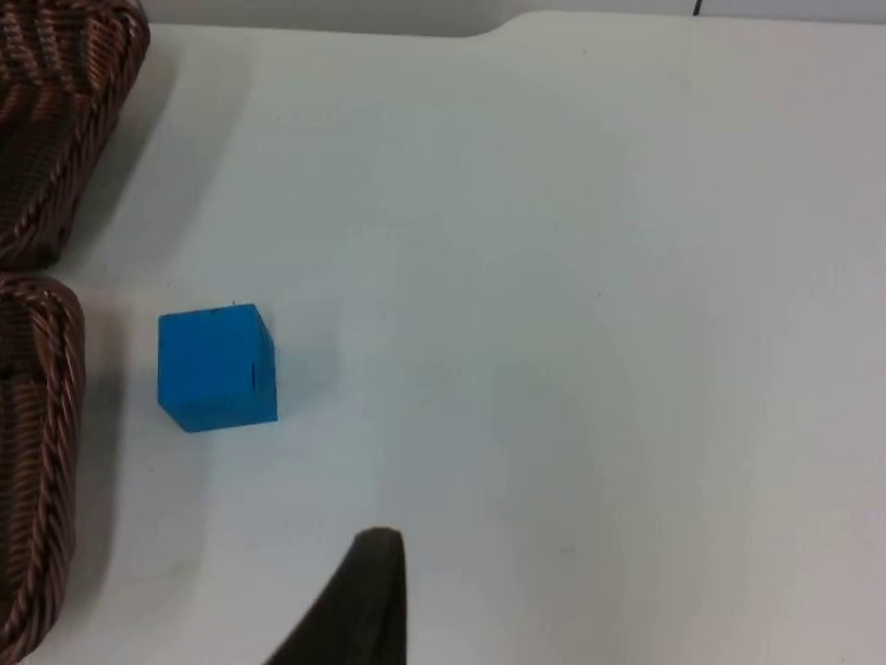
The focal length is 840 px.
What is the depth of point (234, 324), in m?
0.433
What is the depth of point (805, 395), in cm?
45.7
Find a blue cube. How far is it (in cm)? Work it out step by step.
Location: (216, 374)
Opposite edges: (207, 310), (222, 427)
Size in pixels = √((222 - 207)² + (427 - 310)²) = 118 px
Physical size ≈ 6.4 cm
Distance = focal length × physical size / size in pixels = 840 × 6.4 / 118 = 45.6 cm
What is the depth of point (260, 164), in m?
0.541
